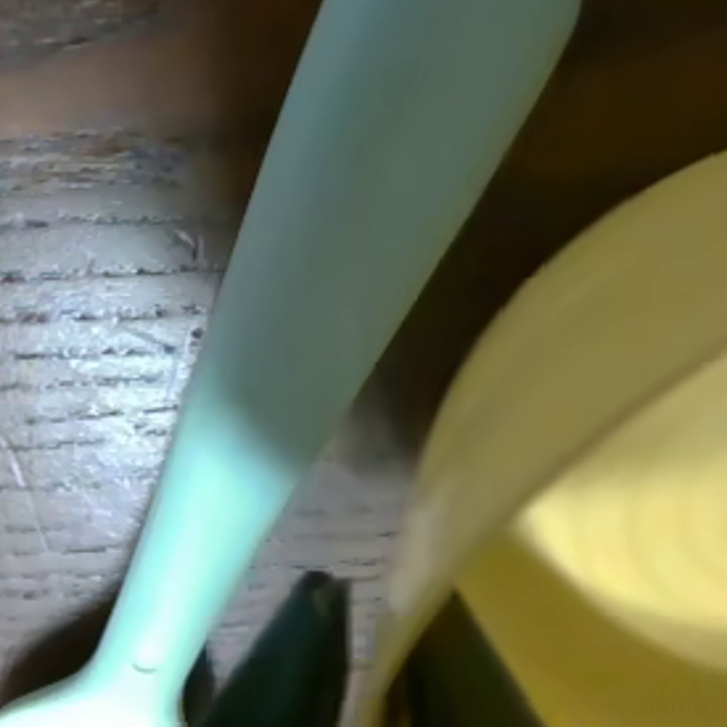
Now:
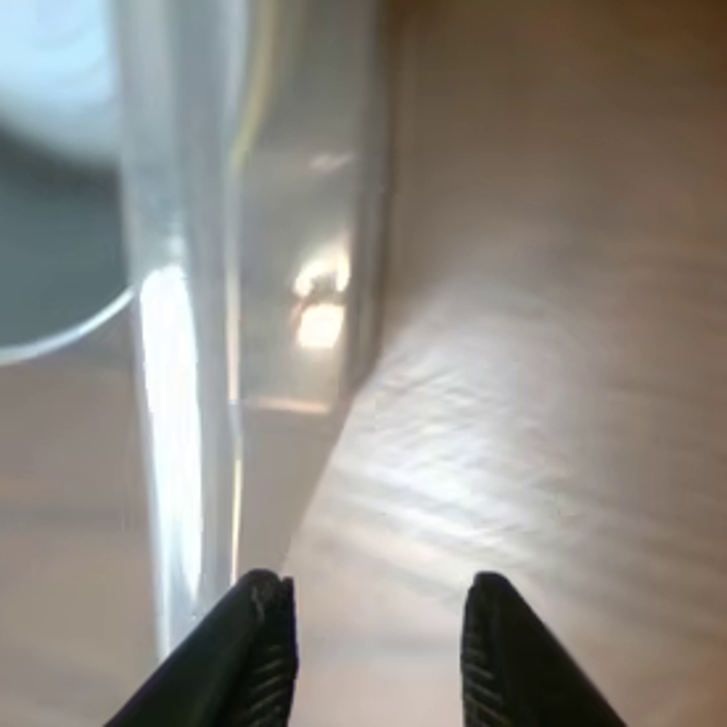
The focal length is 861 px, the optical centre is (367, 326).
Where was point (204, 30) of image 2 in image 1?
out of view
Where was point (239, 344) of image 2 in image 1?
out of view
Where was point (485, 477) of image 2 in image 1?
out of view
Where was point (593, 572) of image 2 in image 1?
out of view
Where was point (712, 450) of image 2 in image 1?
out of view
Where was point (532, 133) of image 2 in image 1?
out of view
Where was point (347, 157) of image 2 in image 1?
out of view
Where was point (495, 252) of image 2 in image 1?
out of view
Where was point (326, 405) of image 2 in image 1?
out of view
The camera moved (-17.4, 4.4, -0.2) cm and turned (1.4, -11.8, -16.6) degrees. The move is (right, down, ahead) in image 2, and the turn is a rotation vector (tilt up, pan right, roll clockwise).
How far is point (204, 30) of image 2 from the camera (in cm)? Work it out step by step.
Same point in image 1: out of view, so can't triangulate
Depth ≈ 16.4 cm
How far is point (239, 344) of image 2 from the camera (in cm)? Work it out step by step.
Same point in image 1: out of view, so can't triangulate
Depth ≈ 19.2 cm
